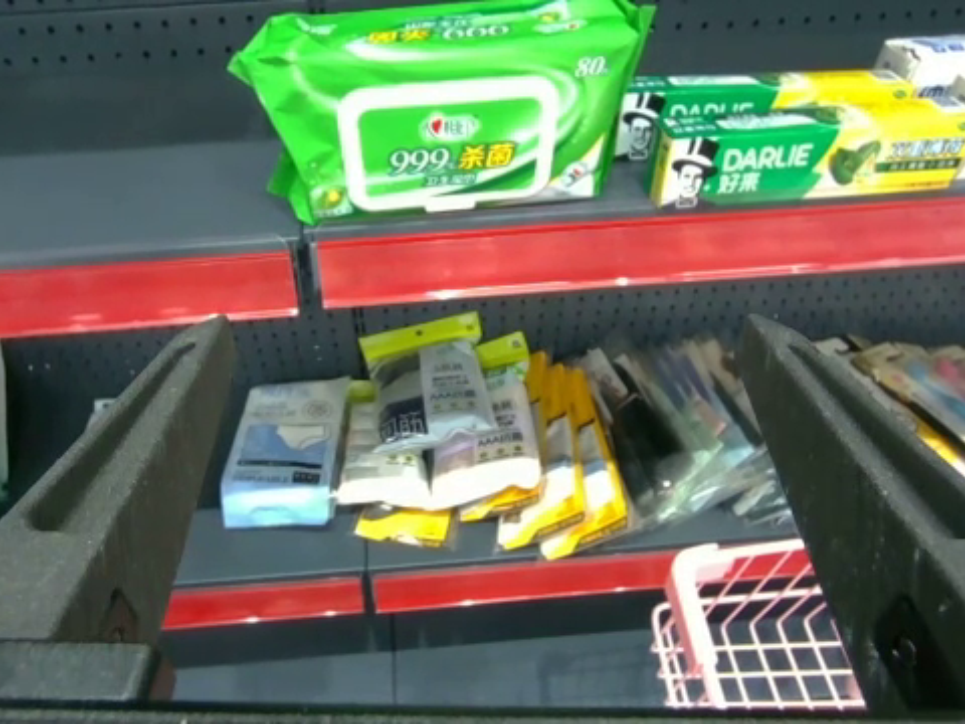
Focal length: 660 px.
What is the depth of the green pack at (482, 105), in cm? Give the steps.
Actual size: about 18.1 cm
Opposite edges: (271, 120), (620, 96)
Size in the image = sqrt((620 - 271)^2 + (120 - 96)^2) = 350 px
Depth = focal length * actual size / size in the image = 660 * 18.1 / 350 = 34.1 cm
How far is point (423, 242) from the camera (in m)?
0.378
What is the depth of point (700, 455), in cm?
67.7
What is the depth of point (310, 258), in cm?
38.5
